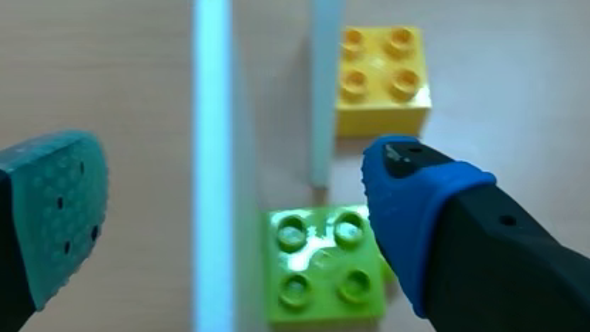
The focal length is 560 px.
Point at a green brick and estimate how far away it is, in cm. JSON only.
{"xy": [321, 264], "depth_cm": 16.0}
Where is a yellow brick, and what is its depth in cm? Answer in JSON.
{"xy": [380, 68], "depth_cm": 18.2}
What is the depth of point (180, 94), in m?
0.21
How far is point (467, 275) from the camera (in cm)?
10.0
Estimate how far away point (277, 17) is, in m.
0.23
